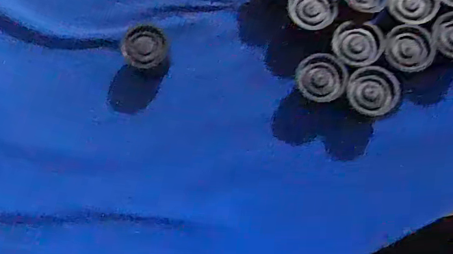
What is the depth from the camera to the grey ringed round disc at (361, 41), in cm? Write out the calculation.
Opposite edges: (331, 43), (384, 43)
True size across the line of sight ≈ 3.8 cm
Size in pixels = 384 − 331 = 53 px
Focal length ≈ 450 px
Depth = focal length × true size ÷ size in pixels = 450 × 3.8 ÷ 53 = 32.3 cm
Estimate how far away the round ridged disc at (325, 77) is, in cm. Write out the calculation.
Opposite edges: (294, 76), (348, 76)
True size across the line of sight ≈ 3.8 cm
Size in pixels = 348 − 294 = 54 px
Depth = focal length × true size ÷ size in pixels = 450 × 3.8 ÷ 54 = 31.7 cm
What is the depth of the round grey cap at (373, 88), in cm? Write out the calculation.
Opposite edges: (345, 91), (401, 91)
True size across the line of sight ≈ 3.9 cm
Size in pixels = 401 − 345 = 56 px
Depth = focal length × true size ÷ size in pixels = 450 × 3.9 ÷ 56 = 31.3 cm
